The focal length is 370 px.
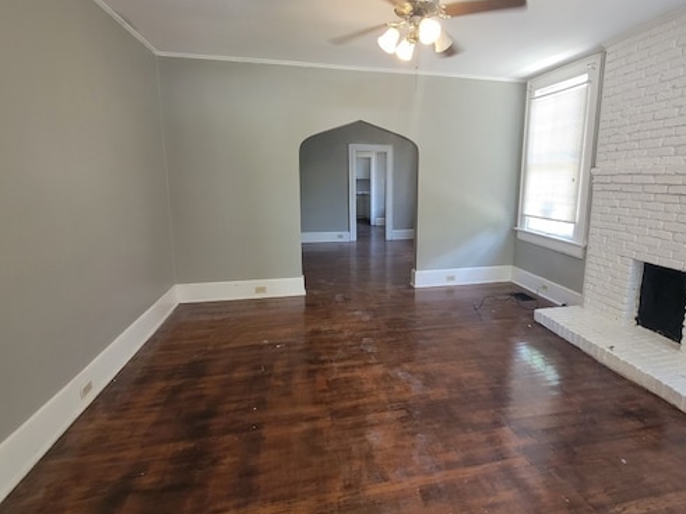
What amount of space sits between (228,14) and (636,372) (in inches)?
154

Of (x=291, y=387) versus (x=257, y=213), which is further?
(x=257, y=213)

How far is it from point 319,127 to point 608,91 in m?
2.86

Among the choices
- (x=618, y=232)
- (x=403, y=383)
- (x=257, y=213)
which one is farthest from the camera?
(x=257, y=213)

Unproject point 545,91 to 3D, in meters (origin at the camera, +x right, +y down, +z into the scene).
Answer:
(2.35, -1.91, 3.90)

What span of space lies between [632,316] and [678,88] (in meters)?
1.85

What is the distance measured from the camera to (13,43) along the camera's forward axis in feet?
6.09

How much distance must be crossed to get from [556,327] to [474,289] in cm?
138

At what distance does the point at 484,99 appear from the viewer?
14.0ft

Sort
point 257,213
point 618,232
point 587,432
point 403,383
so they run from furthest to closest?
point 257,213, point 618,232, point 403,383, point 587,432

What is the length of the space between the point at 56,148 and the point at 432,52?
308 cm

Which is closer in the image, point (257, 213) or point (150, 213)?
point (150, 213)

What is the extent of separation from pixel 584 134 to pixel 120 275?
4287mm

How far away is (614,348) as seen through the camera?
2621 mm

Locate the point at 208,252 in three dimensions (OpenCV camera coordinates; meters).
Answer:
(-1.44, -0.07, 4.23)

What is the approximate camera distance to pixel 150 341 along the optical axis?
11.0ft

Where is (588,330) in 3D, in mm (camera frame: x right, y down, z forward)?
(2112, 623, 2942)

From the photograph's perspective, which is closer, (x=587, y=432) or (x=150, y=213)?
(x=587, y=432)

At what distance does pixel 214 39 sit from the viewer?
332cm

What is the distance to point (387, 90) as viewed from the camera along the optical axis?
4.12 m

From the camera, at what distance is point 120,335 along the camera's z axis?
2935 millimetres

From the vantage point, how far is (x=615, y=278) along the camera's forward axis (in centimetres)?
304

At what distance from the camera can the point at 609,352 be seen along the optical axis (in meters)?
2.58
